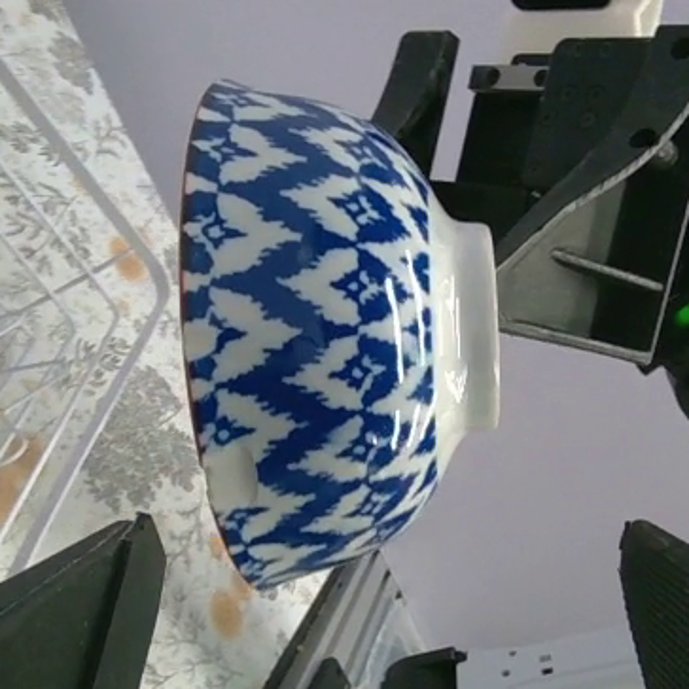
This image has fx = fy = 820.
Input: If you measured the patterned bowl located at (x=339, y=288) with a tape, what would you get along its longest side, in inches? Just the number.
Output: 3.7
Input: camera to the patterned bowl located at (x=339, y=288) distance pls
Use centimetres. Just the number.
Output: 14.5
